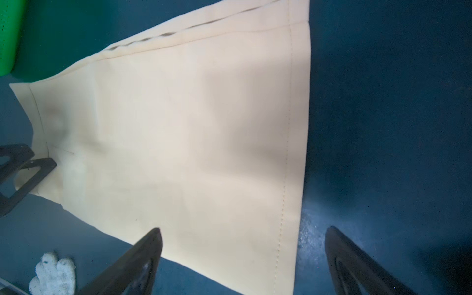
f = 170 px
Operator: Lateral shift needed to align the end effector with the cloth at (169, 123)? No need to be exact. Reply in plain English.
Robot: Estimate: 8 cm left.
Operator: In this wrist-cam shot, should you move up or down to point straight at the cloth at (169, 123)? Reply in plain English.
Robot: Up from the camera's view.
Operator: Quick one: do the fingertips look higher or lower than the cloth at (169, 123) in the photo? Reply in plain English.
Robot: The fingertips are lower in the photo.
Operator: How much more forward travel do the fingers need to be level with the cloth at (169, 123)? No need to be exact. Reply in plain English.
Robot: That'd be 11 cm.
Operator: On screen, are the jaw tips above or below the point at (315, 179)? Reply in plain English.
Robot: In the image, the jaw tips are below the point at (315, 179).
